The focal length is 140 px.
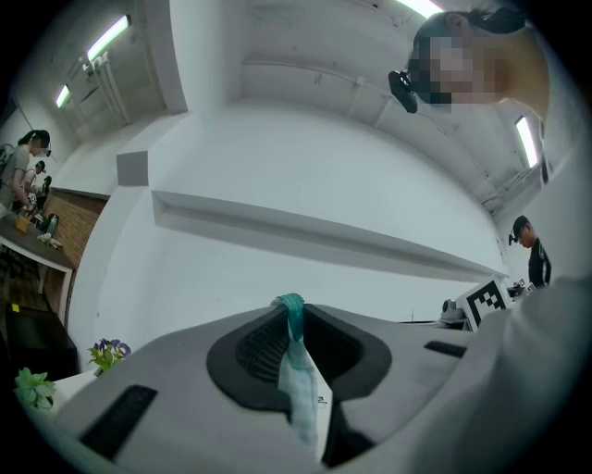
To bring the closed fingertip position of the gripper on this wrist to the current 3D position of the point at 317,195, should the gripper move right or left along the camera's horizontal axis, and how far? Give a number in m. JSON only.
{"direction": "right", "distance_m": 0.108}

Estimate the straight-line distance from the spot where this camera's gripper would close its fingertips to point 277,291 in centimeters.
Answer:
56.6

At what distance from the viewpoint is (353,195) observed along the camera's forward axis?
0.749 metres

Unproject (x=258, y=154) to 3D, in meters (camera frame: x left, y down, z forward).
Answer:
(0.229, -0.515, 0.784)

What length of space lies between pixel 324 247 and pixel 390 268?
0.461 meters

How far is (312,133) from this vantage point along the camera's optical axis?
996mm

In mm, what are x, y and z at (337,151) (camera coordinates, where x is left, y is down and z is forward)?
(-314, -639, 930)

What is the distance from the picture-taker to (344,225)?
66.3 centimetres

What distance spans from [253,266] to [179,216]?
1.852ft

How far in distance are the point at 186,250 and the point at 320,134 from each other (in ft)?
4.186

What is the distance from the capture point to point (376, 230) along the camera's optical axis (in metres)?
0.671

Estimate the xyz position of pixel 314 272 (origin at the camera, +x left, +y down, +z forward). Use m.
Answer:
(-0.100, 0.183, 0.692)

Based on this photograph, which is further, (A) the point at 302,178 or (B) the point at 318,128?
(B) the point at 318,128

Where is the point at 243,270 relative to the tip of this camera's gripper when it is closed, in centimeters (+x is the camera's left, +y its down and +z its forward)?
(25.8, 11.3, 53.5)

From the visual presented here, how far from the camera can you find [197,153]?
2.398ft

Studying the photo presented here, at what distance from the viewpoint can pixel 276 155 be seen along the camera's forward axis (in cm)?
80.1

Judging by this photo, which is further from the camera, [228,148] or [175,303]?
[228,148]

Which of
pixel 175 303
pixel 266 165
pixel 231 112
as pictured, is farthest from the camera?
pixel 231 112

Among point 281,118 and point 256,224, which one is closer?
point 256,224

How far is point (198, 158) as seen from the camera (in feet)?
2.327

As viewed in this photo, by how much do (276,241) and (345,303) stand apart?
1.583 feet

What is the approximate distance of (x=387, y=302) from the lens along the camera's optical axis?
675 millimetres

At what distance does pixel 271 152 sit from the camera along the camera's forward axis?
0.807 meters

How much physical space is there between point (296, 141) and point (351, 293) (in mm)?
1066

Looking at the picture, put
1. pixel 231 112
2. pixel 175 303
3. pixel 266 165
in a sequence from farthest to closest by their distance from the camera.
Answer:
pixel 231 112 > pixel 266 165 > pixel 175 303

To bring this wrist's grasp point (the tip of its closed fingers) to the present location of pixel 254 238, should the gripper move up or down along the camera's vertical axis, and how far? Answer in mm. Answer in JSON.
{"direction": "up", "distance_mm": 44}

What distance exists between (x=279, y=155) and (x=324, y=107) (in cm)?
128.6
